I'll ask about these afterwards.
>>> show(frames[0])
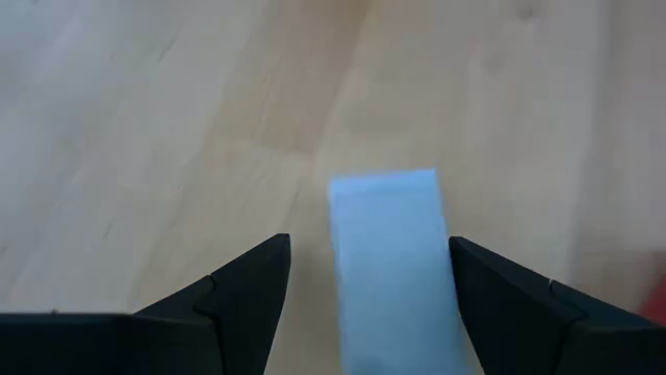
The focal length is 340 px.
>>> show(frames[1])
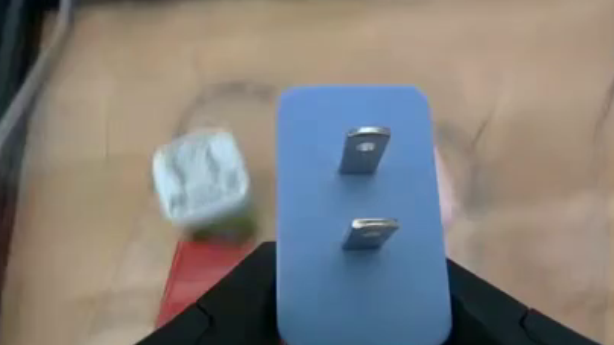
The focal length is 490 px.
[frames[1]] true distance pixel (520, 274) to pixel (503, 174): 1.8 inches
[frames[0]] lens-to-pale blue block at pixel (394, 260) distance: 4.0 inches
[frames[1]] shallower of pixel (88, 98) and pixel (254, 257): pixel (254, 257)
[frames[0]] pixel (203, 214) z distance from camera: 5.0 inches
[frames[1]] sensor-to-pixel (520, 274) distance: 8.1 inches
